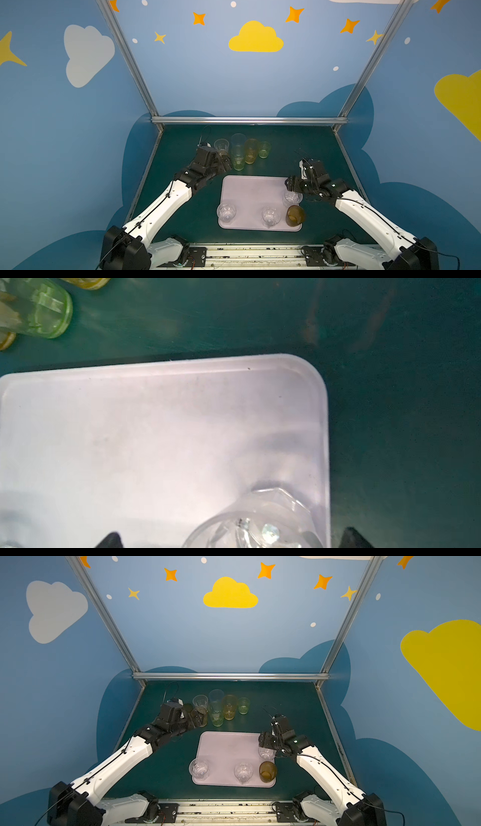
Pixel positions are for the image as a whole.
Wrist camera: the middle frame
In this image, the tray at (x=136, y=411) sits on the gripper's left.
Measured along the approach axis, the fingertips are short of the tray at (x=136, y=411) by 6.3 inches.
